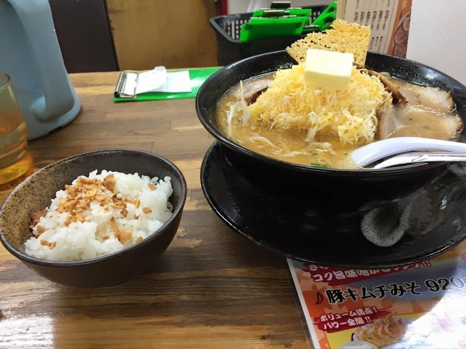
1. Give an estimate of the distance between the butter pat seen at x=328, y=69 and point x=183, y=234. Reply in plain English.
The Euclidean distance from the butter pat seen at x=328, y=69 to point x=183, y=234 measures 171 mm.
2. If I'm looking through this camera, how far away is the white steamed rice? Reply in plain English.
Measured from the camera, the white steamed rice is 389 mm away.
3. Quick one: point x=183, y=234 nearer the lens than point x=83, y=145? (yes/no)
yes
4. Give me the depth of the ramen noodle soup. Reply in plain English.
The distance from the camera to the ramen noodle soup comes out to 439 mm.
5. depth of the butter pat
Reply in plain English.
Looking through the camera, the butter pat is about 436 mm away.
